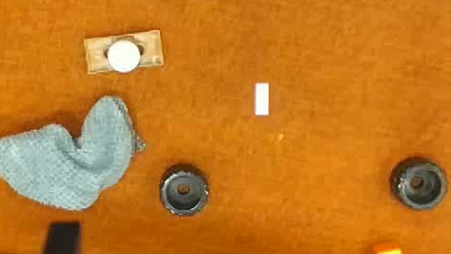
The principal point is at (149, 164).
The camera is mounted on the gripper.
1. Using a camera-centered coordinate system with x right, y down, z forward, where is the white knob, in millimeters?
(-25, -131, 816)
